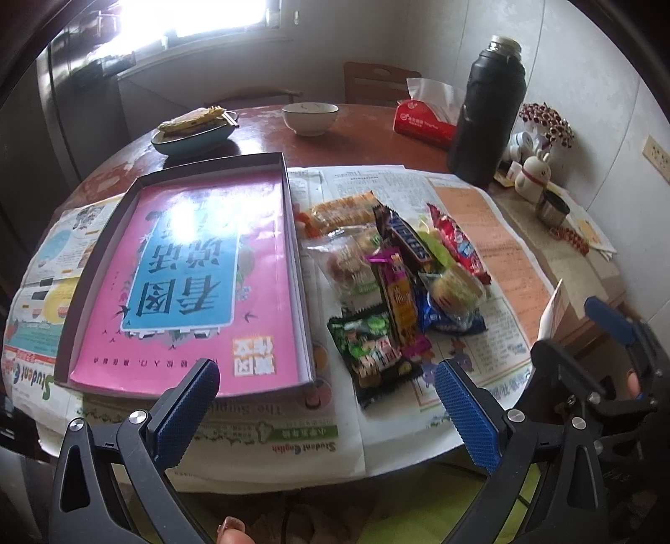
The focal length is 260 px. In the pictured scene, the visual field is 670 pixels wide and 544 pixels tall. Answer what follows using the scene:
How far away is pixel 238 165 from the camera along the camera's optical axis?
31.1 centimetres

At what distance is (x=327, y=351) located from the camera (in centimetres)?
19.3

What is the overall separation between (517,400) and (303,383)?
18.9 centimetres

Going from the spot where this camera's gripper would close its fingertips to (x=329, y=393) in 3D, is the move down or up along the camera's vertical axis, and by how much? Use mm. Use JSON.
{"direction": "down", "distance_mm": 41}

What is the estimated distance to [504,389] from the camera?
0.574ft

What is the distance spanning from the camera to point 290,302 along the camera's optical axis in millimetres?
206

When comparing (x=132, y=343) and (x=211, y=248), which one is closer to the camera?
(x=132, y=343)

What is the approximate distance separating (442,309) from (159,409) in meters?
0.195

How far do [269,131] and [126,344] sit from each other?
0.490 metres

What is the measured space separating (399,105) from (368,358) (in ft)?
1.835

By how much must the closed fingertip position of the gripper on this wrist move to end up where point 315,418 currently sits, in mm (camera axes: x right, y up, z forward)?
(-10, -56, 31)

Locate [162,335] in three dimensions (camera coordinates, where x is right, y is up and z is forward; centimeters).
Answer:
(-13.7, -4.0, 17.6)

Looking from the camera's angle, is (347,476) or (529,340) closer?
(347,476)

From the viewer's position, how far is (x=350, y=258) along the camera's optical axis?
0.672 feet

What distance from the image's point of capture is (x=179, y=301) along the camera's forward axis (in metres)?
0.197

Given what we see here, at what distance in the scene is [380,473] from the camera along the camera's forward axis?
140mm

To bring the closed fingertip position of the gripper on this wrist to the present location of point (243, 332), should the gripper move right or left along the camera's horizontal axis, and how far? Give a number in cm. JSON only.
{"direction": "left", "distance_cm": 6.5}

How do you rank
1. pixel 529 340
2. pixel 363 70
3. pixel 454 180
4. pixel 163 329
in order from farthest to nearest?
pixel 363 70, pixel 454 180, pixel 529 340, pixel 163 329

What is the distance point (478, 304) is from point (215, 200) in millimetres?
303

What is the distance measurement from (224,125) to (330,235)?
341mm

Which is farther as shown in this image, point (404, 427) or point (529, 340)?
point (529, 340)

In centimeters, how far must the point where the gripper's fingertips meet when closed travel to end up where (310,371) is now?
2.4

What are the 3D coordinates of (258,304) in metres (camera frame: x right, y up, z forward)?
(-0.057, -0.015, 0.202)

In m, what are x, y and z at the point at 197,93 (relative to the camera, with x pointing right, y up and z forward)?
(-0.659, 0.964, 0.889)

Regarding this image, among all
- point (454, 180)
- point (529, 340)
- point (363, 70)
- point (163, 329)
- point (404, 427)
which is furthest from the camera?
point (363, 70)

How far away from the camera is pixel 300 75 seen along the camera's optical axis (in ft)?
3.226

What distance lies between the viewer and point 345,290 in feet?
0.688
